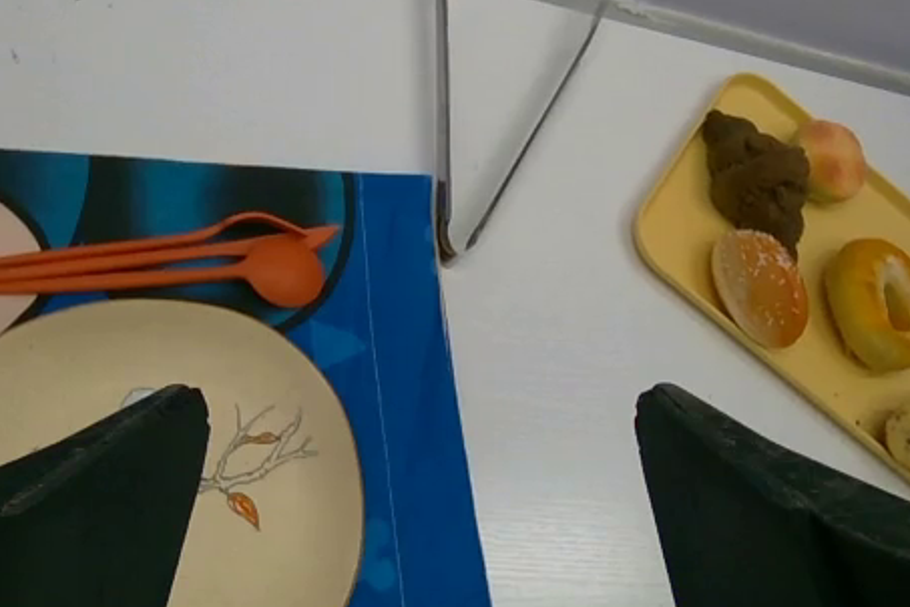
Between the bread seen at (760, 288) and the plate seen at (270, 559), which sits closer to the robot's fingertips?
Answer: plate
Along the camera's depth axis, is the plate seen at (270, 559) farther or closer than the tray seen at (675, 228)?
Answer: closer
Hey, can you tell me whether the gripper is to the left of the tray seen at (675, 228)? Write 1 for yes and 0 for no.
Answer: 1
